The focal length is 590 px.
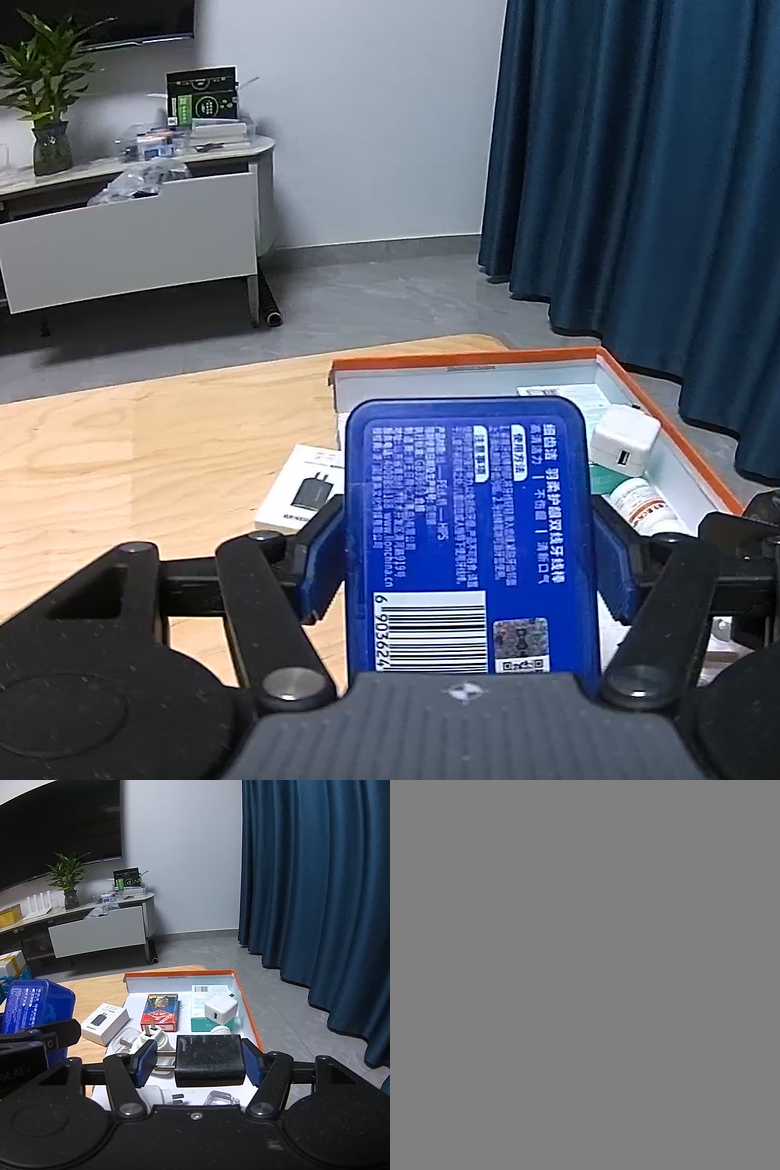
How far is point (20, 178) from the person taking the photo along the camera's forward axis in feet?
3.775

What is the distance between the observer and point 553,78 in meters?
1.301

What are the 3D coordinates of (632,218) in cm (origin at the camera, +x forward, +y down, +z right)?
(117.1, -37.9, 52.6)

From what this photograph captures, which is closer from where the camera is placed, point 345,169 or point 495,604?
point 495,604

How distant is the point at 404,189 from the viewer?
171.8 centimetres

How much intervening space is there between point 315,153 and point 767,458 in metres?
1.396

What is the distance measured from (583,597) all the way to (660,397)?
1.207 meters

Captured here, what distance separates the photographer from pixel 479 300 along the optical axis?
1629 millimetres

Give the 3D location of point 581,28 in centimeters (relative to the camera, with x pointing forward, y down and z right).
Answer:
(120.5, -90.5, 45.1)

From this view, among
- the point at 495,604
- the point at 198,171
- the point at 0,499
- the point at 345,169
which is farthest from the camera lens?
the point at 345,169

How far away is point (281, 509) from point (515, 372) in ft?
0.745

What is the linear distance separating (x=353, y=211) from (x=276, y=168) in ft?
0.898

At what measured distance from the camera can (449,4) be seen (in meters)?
1.411

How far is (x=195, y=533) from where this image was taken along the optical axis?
0.342 meters

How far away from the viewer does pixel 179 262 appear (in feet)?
3.870

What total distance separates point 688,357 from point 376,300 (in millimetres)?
829

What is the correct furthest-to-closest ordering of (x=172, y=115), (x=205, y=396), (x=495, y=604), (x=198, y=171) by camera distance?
(x=172, y=115) > (x=198, y=171) > (x=205, y=396) > (x=495, y=604)

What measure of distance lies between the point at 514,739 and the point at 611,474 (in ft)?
1.183

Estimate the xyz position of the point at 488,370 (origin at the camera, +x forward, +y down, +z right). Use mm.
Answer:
(469, -16, 79)

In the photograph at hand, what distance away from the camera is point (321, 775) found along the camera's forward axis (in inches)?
1.85

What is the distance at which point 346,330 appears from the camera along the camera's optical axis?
144.0 centimetres

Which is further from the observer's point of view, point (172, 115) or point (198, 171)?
point (172, 115)

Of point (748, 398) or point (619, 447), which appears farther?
point (748, 398)
